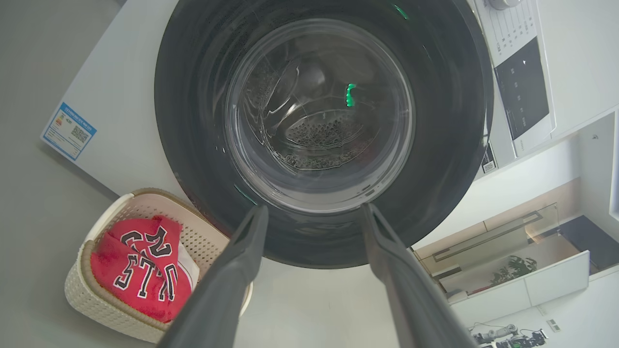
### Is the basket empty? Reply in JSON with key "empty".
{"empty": false}

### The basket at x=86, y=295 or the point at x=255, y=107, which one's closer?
basket at x=86, y=295

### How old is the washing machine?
Can't tell from the photo.

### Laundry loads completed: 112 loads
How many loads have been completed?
112 loads have been completed.

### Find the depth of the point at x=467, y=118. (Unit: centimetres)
33.3

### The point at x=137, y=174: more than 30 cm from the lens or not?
Yep

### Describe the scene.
A gripper's two fingers point toward a white front-loading washing machine with a dark round door. Beside it, a light-coloured basket holds a red item with black and white lettering. The view is tilted, with white walls and a shelf or cabinet area in the background.

